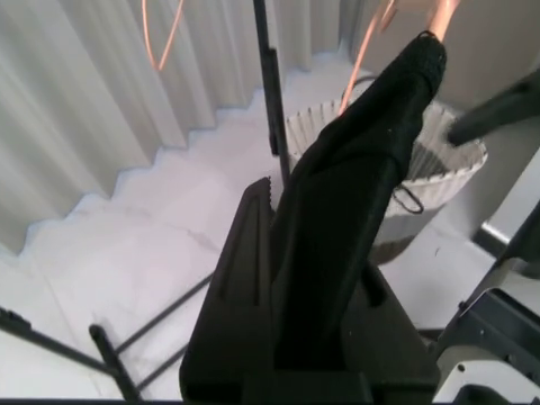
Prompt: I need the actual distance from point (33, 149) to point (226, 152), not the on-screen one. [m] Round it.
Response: Approx. 0.7 meters

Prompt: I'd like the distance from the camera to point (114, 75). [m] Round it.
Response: Approx. 1.3 meters

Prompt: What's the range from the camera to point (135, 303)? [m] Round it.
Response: Approx. 1.2 meters

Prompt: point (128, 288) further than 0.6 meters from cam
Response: Yes

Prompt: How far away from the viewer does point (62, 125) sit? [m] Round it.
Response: Approx. 1.3 meters

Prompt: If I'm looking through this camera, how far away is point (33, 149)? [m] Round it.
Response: Approx. 1.3 meters

